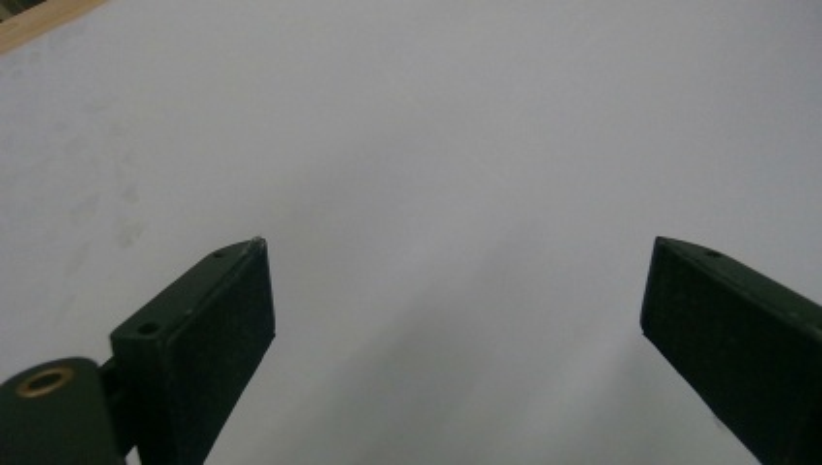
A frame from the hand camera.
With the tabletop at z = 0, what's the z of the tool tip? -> 40 millimeters.
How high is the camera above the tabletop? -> 143 millimeters.
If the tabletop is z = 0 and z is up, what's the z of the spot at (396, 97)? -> 0 millimeters.
